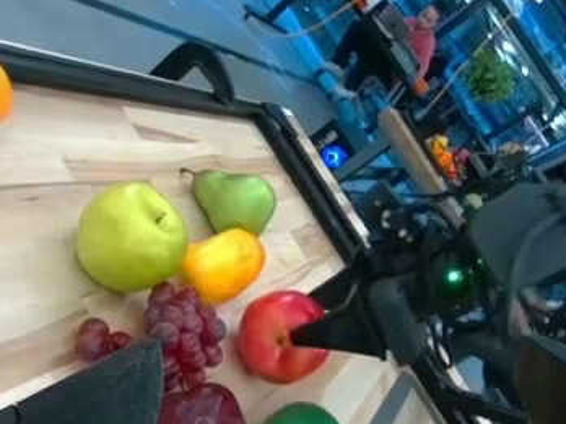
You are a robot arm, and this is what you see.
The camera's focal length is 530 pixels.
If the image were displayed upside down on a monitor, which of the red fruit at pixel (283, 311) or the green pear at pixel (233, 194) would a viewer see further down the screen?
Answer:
the green pear
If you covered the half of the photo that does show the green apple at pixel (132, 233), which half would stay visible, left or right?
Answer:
right
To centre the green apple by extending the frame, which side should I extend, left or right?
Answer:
left
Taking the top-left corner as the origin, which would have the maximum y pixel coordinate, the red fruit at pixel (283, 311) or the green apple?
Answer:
the red fruit
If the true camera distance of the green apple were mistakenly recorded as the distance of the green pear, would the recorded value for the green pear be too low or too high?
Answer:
too low
